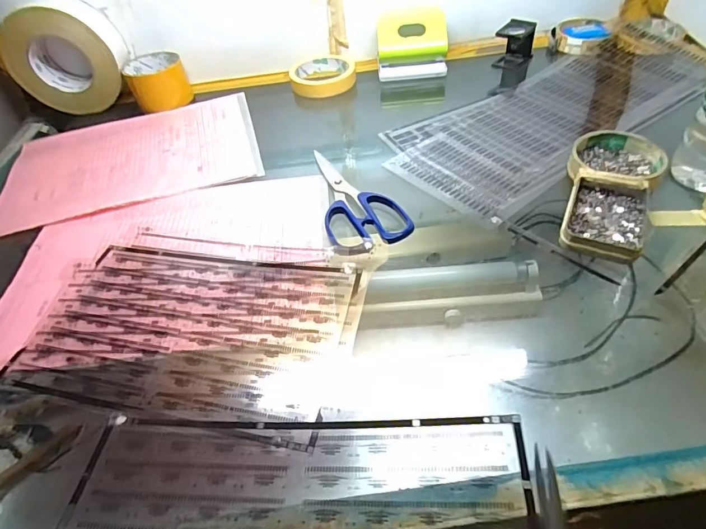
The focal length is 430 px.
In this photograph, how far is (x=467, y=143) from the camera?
0.49 meters

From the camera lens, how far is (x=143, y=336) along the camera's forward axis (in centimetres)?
34.5

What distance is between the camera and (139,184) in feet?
1.61

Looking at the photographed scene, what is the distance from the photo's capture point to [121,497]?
0.814 feet

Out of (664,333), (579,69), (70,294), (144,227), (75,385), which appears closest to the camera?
(75,385)

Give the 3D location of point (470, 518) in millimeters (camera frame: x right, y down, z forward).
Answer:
(68, 146, 245)

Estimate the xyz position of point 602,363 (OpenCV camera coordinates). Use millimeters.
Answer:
(280, 111, 478)

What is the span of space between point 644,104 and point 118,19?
0.70 meters

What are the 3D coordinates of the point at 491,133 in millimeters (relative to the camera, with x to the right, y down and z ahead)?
(165, -157, 508)

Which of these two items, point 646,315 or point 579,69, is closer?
point 646,315

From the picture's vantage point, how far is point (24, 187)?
51.6cm

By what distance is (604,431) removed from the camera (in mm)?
428

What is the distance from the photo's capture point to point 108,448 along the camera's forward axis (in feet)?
0.88

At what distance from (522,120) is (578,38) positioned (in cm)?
22.2

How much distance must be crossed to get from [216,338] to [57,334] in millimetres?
139

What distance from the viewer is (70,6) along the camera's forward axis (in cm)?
57.9

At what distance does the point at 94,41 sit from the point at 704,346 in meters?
0.84

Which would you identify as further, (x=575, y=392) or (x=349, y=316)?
(x=575, y=392)

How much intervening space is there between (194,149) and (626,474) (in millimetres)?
536

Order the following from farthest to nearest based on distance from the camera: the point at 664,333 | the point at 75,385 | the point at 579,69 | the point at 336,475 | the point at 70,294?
the point at 579,69, the point at 664,333, the point at 70,294, the point at 75,385, the point at 336,475

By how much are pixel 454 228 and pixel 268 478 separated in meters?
0.43

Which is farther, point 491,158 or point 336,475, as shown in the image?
point 491,158

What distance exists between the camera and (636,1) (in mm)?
684
